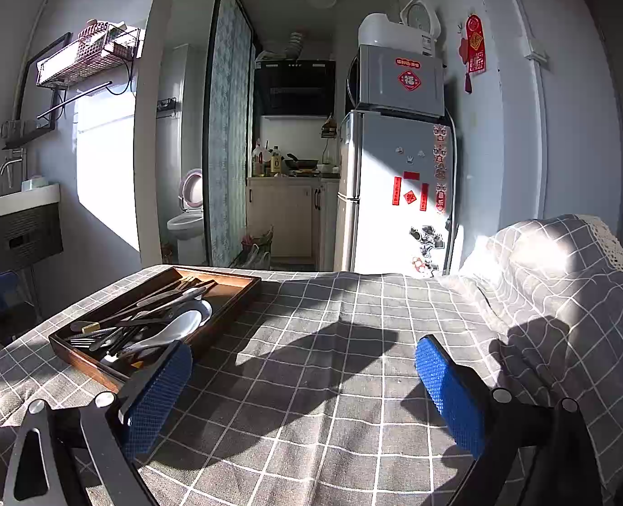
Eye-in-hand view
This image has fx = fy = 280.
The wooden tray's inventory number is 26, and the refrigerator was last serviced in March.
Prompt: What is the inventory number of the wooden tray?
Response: Number 26

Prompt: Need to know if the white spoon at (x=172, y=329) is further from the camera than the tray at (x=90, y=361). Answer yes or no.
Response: yes

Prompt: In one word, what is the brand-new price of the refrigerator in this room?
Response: Unknown

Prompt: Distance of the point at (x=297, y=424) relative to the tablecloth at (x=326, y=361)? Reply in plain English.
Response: They're about 9.1 centimeters apart.

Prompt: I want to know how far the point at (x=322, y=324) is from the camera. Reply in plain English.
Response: Looks like 35.6 centimeters.

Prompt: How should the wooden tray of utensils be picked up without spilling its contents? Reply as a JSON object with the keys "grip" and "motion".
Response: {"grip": "hold the rims on opposite sides", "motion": "lift slowly and keep it level"}

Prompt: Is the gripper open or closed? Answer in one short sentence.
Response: The gripper is open.

